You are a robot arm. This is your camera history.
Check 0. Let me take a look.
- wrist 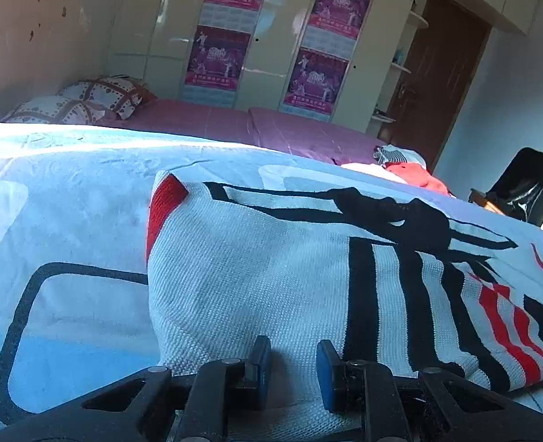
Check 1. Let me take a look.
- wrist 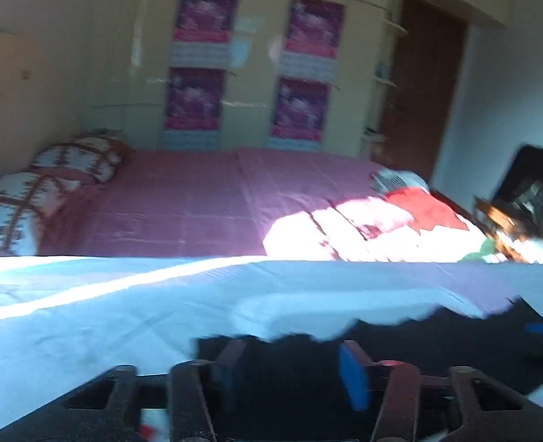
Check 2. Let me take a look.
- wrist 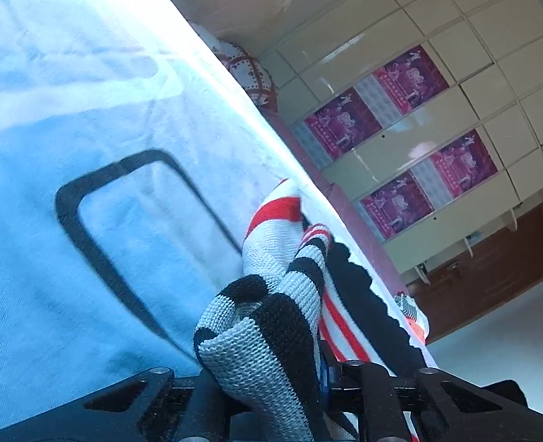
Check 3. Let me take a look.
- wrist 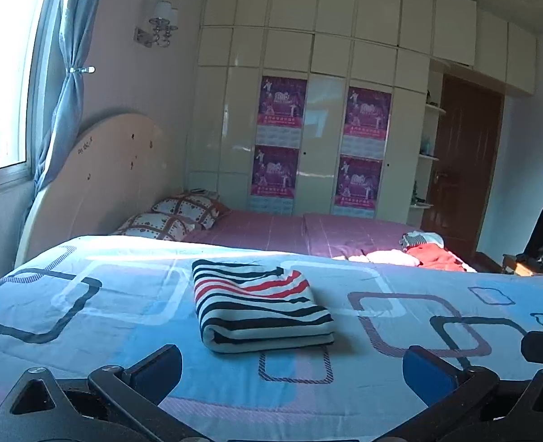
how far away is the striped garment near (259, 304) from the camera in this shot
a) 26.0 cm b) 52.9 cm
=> b
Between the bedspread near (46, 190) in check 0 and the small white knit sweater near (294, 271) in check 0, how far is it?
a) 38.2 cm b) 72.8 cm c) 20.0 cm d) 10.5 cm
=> c
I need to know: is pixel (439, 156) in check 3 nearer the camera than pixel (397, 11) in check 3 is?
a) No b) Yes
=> a
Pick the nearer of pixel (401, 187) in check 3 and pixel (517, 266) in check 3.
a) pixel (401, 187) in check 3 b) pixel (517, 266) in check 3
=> b
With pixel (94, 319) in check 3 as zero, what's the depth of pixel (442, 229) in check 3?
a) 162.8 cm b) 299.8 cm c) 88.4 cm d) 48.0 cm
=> b
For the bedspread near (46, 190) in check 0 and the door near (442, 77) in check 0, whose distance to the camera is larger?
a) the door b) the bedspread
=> a
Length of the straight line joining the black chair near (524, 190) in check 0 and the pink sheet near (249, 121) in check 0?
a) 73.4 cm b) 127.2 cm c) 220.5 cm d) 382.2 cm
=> c
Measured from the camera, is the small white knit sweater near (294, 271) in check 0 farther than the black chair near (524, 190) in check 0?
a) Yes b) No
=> b
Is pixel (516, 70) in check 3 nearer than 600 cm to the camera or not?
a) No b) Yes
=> b
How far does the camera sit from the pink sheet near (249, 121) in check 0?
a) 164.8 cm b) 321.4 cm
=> a
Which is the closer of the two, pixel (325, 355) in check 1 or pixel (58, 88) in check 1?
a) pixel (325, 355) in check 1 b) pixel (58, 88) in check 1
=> a
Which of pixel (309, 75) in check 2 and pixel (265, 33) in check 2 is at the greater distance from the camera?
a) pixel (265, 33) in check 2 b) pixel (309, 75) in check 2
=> b
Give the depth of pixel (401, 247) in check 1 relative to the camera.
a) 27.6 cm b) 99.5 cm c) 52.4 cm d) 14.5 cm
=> b
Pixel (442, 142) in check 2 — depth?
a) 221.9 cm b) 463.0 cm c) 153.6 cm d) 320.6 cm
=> a
